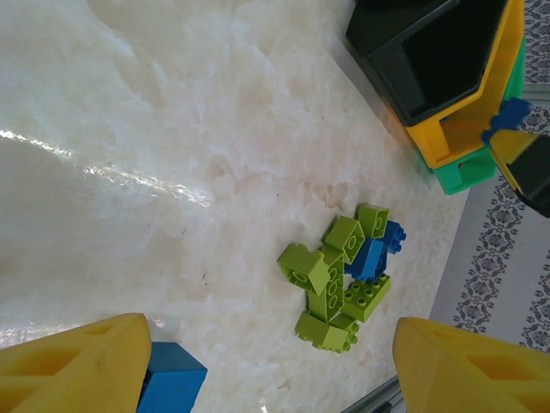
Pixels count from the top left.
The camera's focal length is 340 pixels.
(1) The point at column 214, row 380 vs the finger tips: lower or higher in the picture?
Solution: Lower.
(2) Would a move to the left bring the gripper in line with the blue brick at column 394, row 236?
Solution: No.
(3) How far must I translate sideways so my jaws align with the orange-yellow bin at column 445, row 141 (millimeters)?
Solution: Right by 195 millimeters.
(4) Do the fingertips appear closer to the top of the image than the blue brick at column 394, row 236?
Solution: No.
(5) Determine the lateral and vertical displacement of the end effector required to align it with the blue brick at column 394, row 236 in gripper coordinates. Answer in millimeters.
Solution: Right by 147 millimeters; down by 135 millimeters.
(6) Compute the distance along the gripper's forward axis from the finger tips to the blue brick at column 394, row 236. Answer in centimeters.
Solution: 28.2 centimeters.
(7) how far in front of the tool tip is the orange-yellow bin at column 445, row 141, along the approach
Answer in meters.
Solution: 0.306 meters.
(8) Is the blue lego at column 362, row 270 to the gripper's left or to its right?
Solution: Right.
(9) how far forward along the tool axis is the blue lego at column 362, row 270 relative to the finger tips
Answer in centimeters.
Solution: 19.9 centimeters.
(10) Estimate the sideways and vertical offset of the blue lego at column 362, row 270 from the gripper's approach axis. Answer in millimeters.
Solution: Right by 87 millimeters; down by 124 millimeters.
